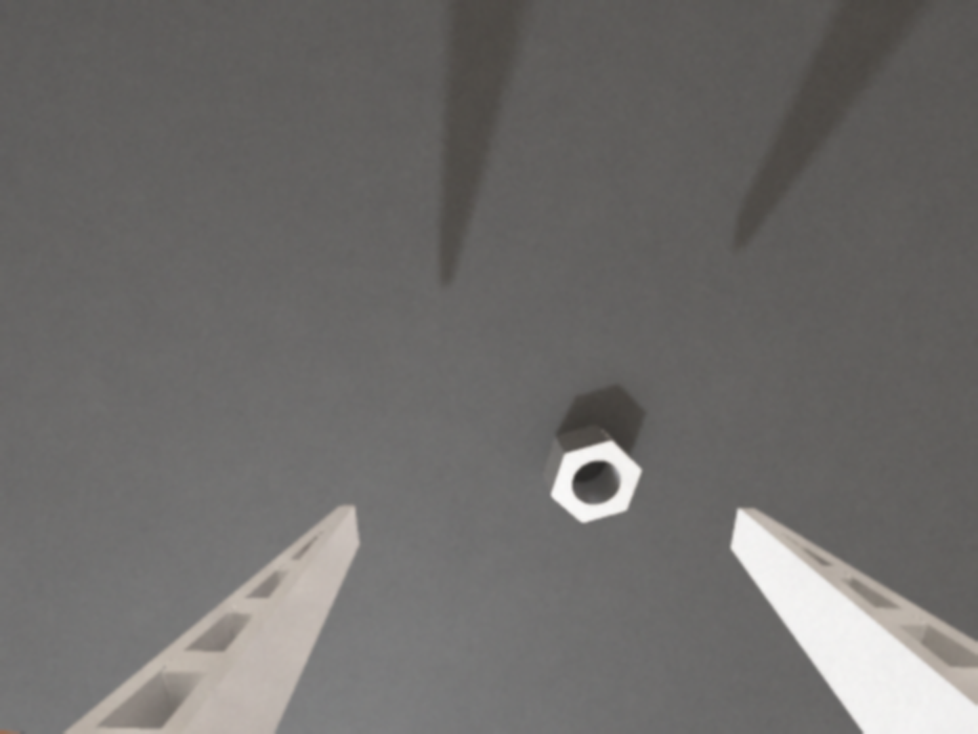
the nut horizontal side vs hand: right
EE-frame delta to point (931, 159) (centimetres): 15 to the right / 10 up / 8 forward
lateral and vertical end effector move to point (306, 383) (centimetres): 9 to the left / 2 up
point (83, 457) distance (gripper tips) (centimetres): 19
